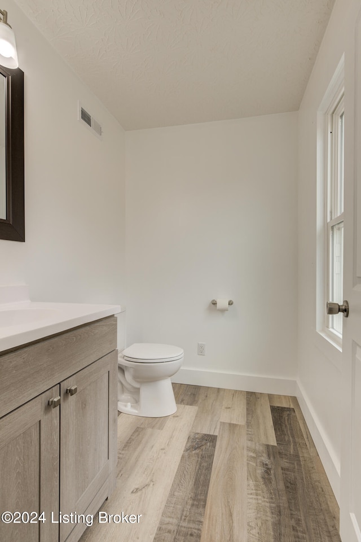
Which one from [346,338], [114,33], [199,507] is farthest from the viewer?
[114,33]

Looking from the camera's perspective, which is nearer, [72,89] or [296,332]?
[72,89]

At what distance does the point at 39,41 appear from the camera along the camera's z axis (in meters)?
1.60

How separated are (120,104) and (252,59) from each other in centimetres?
102

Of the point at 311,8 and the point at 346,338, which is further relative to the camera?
the point at 311,8

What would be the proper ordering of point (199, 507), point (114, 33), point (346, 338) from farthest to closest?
point (114, 33), point (199, 507), point (346, 338)

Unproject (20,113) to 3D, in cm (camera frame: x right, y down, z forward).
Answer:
(-77, -76, 144)

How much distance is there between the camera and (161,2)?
141cm

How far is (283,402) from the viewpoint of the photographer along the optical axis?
2.28 meters

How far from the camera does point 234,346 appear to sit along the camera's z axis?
99.7 inches

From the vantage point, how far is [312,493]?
52.6 inches

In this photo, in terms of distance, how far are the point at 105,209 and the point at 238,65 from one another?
1330 millimetres

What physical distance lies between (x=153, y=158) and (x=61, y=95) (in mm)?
1026

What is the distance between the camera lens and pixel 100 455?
114 centimetres

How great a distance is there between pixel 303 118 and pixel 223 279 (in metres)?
1.34

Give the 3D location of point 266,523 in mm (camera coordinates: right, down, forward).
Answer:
(340, 995, 1185)

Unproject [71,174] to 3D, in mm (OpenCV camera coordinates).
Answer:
(-684, -605, 1888)

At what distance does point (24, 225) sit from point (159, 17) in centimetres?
123

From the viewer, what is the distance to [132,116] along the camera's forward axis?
2.47 m

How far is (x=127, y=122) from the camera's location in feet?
8.43

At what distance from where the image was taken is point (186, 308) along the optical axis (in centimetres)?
263

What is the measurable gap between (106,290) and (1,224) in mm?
1112

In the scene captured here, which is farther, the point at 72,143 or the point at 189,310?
the point at 189,310
